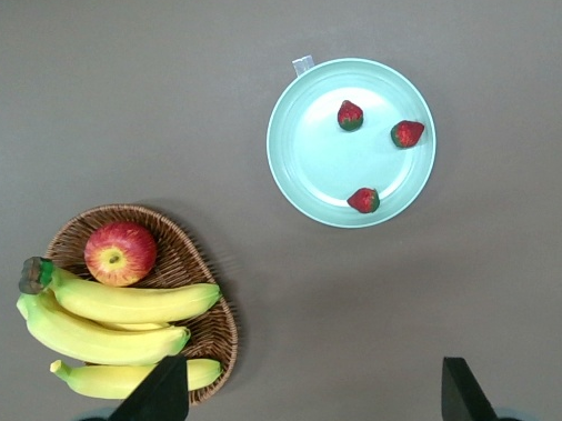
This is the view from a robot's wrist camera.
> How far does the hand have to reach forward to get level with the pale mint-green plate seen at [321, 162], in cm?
37.0 centimetres
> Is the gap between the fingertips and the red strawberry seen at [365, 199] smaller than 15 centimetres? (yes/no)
No
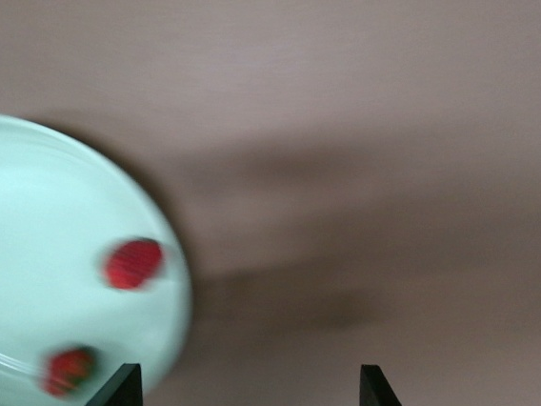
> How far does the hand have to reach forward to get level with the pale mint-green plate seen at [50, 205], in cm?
6.5 centimetres
